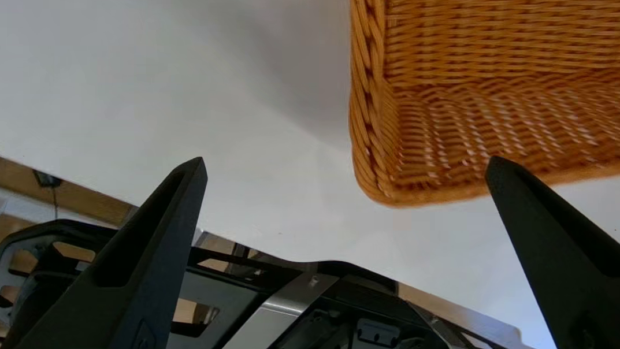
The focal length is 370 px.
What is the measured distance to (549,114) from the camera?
249mm

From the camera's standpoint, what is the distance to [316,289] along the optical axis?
1.440 feet

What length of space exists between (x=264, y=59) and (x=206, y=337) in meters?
0.33

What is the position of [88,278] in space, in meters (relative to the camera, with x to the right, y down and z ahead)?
(-0.044, 0.021, 0.075)

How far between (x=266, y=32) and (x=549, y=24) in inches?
7.59

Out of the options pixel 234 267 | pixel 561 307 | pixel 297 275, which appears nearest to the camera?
pixel 561 307

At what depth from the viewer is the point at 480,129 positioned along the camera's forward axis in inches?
9.51

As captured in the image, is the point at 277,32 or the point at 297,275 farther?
the point at 297,275

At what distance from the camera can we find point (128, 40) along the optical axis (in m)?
0.22

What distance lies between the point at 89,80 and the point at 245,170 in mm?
115

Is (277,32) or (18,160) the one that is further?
(18,160)

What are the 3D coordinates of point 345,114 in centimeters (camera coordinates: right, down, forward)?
(2.6, -4.3, 27.1)

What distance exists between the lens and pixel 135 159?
269 mm

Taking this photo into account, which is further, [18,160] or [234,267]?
[234,267]

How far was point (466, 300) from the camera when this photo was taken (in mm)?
430

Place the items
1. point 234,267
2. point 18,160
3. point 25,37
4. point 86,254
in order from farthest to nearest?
point 234,267 > point 86,254 > point 18,160 > point 25,37

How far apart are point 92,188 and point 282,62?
0.17 meters

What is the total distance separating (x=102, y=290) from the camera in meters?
0.07

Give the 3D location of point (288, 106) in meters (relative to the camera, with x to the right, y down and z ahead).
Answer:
(-0.015, -0.047, 0.262)

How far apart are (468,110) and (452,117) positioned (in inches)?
0.58

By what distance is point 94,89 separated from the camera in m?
0.24

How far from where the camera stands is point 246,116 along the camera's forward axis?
26.2 cm
